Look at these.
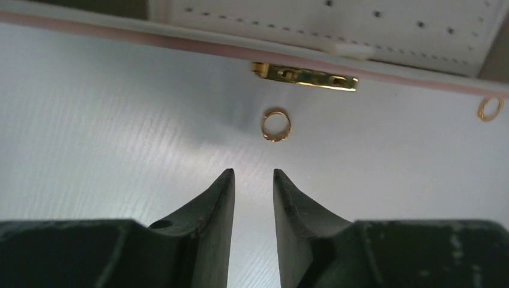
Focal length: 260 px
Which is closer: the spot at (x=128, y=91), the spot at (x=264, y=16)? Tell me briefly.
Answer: the spot at (x=264, y=16)
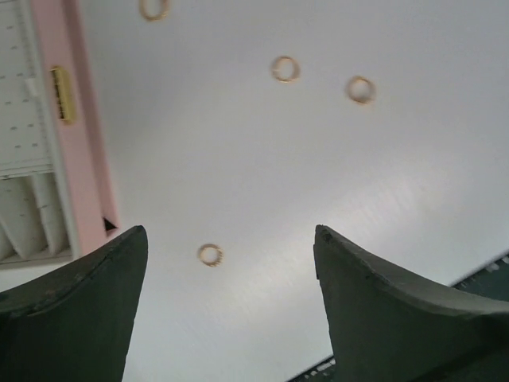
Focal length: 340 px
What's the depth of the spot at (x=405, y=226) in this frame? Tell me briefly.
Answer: I'd estimate 12.9 inches.
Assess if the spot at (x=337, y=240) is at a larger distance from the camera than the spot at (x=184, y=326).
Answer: no
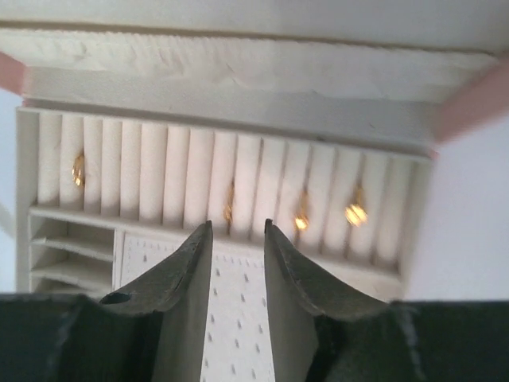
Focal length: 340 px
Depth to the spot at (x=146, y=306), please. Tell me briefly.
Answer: Its depth is about 2.6 inches.
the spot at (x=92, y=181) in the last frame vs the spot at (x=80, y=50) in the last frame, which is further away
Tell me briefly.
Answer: The spot at (x=92, y=181) in the last frame, I'd say.
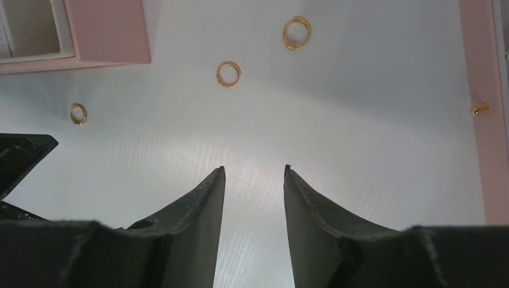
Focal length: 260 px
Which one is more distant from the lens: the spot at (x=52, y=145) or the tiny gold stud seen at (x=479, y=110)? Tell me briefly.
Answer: The more distant is the spot at (x=52, y=145).
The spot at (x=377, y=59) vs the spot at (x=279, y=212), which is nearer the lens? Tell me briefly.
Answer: The spot at (x=377, y=59) is closer to the camera.
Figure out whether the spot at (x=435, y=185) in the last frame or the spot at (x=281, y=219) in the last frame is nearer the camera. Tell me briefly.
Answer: The spot at (x=435, y=185) in the last frame is closer.
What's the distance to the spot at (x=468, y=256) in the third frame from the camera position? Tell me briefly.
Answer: The depth is 9.5 inches.
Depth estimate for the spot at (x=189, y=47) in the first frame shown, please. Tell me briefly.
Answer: Looks like 2.7 inches.
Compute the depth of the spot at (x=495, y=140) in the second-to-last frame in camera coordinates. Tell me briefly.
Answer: Roughly 8.9 inches from the viewpoint.
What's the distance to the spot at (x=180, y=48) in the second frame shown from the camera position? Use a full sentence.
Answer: The camera is 11.2 inches from the spot at (x=180, y=48) in the second frame shown.
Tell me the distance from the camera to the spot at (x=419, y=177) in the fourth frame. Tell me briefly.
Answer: Around 8.4 inches.
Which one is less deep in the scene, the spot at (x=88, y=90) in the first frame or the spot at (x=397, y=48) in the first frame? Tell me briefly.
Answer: Should be the spot at (x=397, y=48) in the first frame.
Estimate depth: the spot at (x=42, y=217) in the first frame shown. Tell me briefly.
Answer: About 6.5 inches from the camera.
